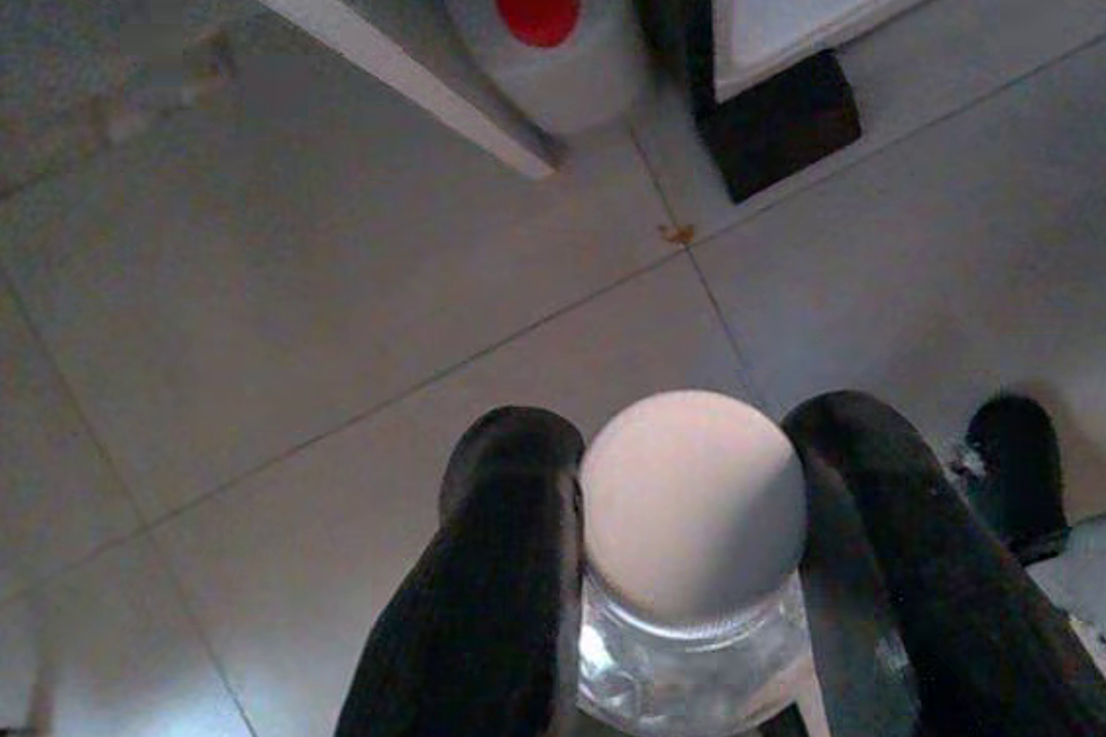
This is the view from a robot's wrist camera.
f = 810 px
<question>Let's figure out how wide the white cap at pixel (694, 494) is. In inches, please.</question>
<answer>0.9</answer>
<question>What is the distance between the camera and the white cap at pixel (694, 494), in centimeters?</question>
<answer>8.7</answer>
